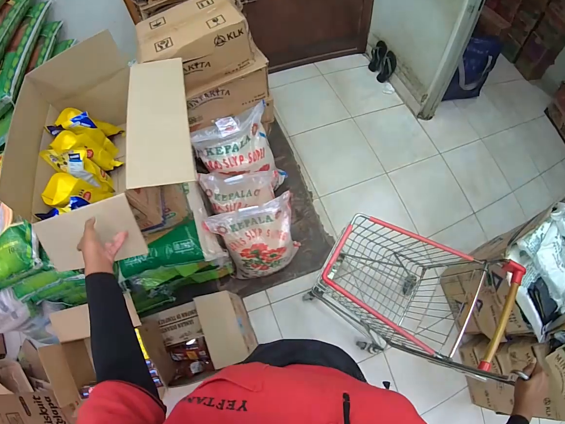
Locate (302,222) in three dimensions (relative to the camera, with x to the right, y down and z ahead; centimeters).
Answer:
(10.1, 5.4, 150.6)

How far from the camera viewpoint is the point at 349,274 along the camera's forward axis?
1.03 metres

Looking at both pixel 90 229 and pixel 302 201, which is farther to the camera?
pixel 302 201

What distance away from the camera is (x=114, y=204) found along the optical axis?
536 mm

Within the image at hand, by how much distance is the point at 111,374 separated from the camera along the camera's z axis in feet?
1.08

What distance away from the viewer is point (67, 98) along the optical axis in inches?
28.92

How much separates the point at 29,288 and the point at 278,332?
3.473ft

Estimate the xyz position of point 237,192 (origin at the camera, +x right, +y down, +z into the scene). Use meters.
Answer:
(-0.177, -0.077, 1.166)

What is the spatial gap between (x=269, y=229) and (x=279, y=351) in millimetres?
690

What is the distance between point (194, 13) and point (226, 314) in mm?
1052

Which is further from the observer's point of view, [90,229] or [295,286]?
[295,286]

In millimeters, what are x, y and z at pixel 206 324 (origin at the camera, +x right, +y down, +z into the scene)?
(-240, 362, 896)

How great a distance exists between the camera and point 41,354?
62.0 centimetres

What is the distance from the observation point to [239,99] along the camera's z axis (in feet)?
3.56

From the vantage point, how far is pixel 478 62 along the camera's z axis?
158.9cm

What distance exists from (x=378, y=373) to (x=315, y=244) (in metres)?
0.72

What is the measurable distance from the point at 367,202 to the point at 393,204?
0.451 ft

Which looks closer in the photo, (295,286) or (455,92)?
(295,286)

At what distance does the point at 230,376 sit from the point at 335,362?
0.23 metres

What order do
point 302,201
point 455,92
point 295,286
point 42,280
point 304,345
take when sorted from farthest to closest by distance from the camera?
point 455,92 > point 302,201 > point 295,286 > point 42,280 > point 304,345

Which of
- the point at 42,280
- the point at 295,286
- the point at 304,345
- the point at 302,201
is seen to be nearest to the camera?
the point at 304,345

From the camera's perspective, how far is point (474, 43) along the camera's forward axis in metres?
1.54

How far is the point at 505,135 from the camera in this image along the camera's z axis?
5.948ft
